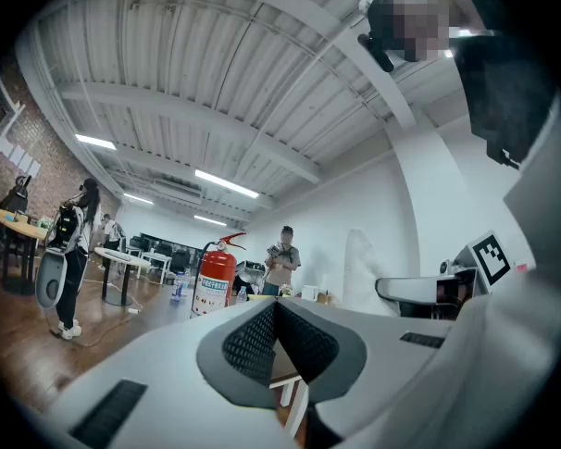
### How far is the spot at pixel column 168, row 218 away from the spot at pixel column 355, row 171 in metres? Tell me briefly.
About 6.21 m, straight-line.

### Please estimate how far the red extinguisher at column 213, row 280 lies from the spot at pixel column 196, row 115. [metres] Answer in a sentence.
I get 2.17 m.

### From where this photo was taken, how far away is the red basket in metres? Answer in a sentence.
I can't answer that: there isn't a red basket in the photo.

### Could you work out the distance between the spot at pixel column 299, row 283 and the spot at pixel column 156, row 286 in metres? Tell me briefly.
roughly 3.62 m

